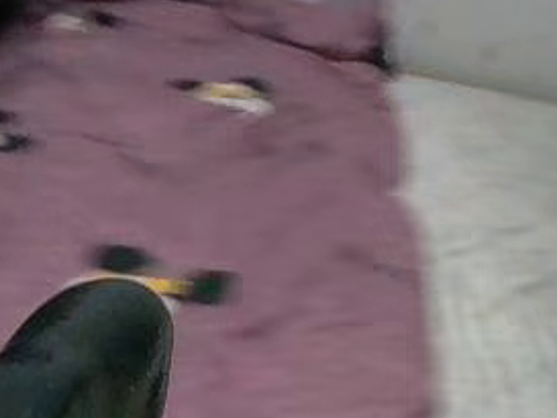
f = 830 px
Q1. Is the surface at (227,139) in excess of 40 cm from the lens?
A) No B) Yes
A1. B) Yes

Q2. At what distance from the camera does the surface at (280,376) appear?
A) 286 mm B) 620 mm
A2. B) 620 mm

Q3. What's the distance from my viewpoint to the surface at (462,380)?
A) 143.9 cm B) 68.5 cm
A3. B) 68.5 cm

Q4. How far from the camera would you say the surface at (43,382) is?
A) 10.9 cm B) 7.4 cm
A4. B) 7.4 cm

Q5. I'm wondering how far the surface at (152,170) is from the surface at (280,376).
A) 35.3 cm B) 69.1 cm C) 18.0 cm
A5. A) 35.3 cm

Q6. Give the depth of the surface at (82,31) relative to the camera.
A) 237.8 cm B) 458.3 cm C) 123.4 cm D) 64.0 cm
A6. C) 123.4 cm

